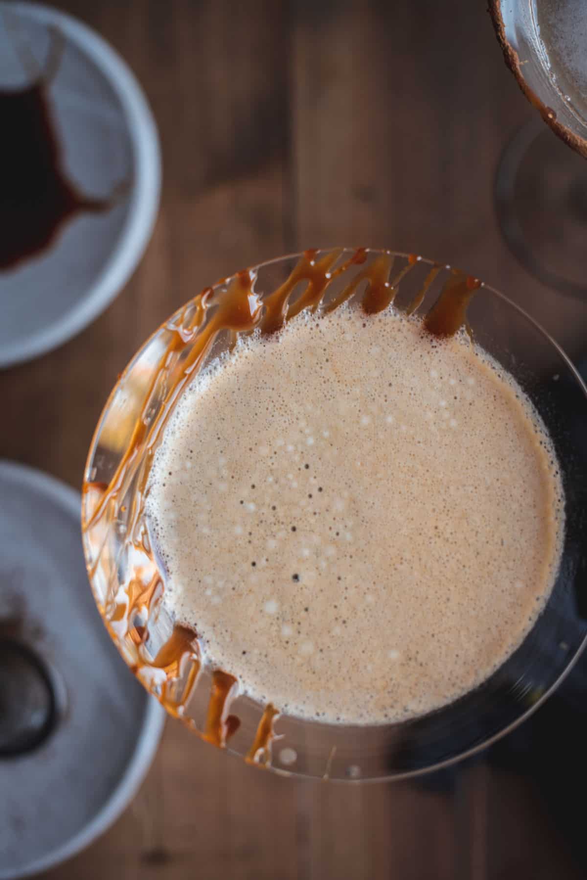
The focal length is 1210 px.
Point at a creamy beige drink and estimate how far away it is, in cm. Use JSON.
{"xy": [357, 518], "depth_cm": 23.4}
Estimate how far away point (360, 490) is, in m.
0.23
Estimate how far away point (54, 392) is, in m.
0.30
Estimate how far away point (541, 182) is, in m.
0.30
